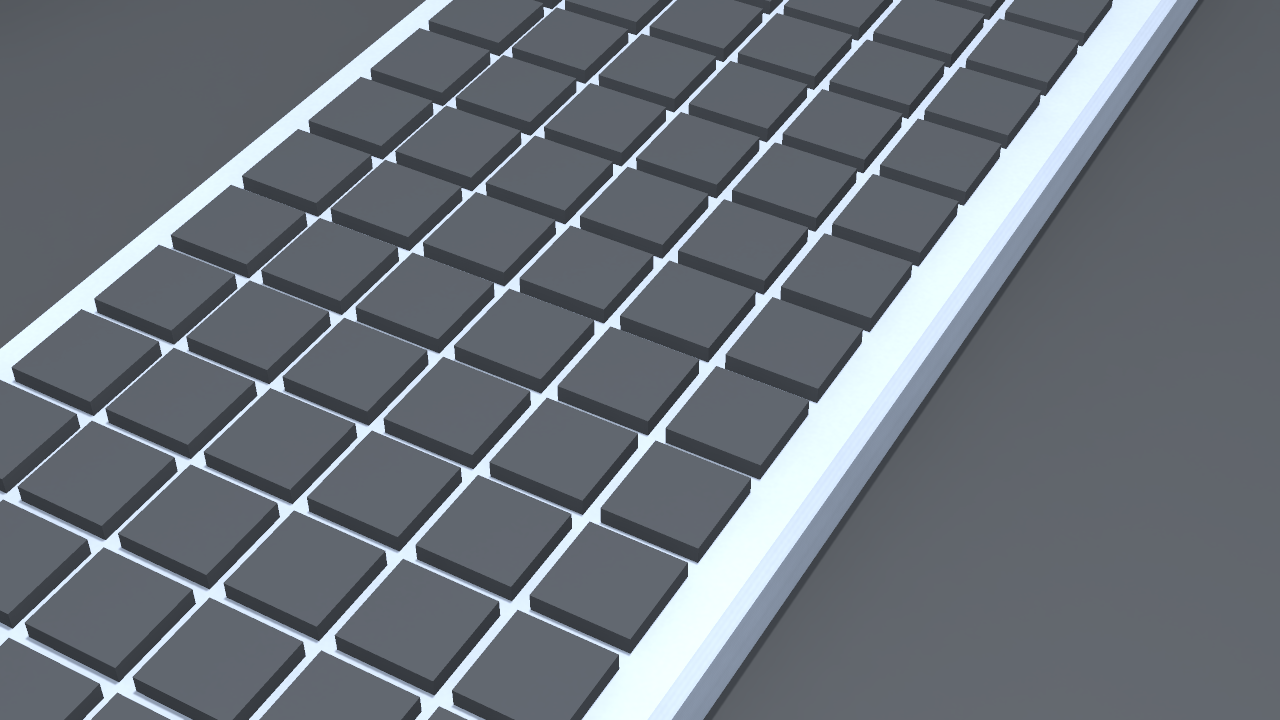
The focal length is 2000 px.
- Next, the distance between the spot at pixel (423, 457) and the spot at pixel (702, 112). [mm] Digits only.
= 99
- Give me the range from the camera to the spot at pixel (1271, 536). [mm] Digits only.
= 305
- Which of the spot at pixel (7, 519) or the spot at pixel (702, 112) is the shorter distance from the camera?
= spot at pixel (7, 519)
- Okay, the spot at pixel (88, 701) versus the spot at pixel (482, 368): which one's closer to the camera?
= spot at pixel (88, 701)
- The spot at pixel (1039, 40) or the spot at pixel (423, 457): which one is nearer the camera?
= spot at pixel (423, 457)
